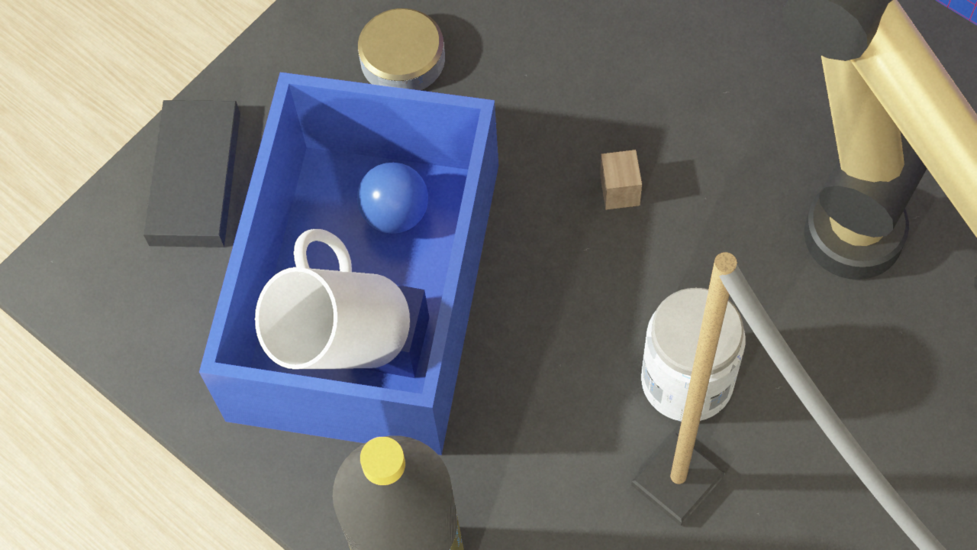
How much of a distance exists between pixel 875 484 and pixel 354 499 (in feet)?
1.196

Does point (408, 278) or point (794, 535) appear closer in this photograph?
point (794, 535)

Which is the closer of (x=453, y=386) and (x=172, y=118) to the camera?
(x=453, y=386)

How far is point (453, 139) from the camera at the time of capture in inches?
59.50

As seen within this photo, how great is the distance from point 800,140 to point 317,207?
473 millimetres

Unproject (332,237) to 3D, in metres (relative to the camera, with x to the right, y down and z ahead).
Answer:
(-0.133, -0.032, 1.373)

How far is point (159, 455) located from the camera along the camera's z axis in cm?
234.6

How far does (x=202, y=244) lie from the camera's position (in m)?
1.532

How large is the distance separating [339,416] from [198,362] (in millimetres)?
173

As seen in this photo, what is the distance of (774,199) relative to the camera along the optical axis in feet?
5.041

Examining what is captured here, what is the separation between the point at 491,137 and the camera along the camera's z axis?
147.0 cm

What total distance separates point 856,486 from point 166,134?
2.391 ft

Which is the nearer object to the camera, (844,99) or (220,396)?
(844,99)

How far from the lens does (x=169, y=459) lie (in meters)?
2.342

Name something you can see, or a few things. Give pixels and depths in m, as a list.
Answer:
- ball (392, 198): 1.479 m
- block (620, 179): 1.504 m

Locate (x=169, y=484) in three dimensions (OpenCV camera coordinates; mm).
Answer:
(-461, 303, 2326)

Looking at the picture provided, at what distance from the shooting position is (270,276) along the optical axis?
4.941 feet

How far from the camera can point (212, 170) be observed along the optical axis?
1.544m
